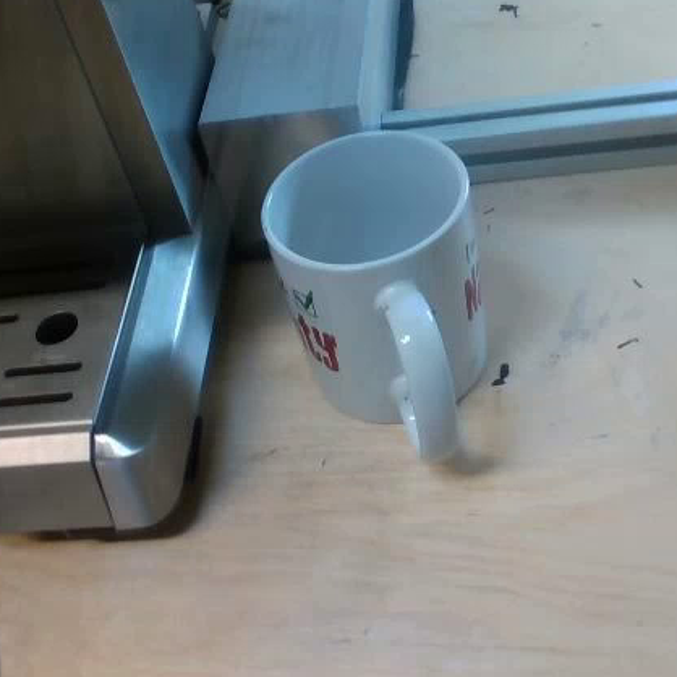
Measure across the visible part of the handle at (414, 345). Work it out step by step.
True size ≈ 6.7 cm
Opposite edges: (404, 283), (434, 458)
Apparent size = √((434 − 404)² + (458 − 283)²) = 178 px
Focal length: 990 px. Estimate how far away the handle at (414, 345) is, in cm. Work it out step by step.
Depth = focal length × true size / apparent size = 990 × 6.7 / 178 = 37.3 cm
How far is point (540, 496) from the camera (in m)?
0.388
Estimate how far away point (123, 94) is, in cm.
40.4
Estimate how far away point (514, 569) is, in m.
0.370
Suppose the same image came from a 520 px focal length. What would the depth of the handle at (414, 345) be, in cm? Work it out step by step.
Depth = focal length × true size / apparent size = 520 × 6.7 / 178 = 19.6 cm
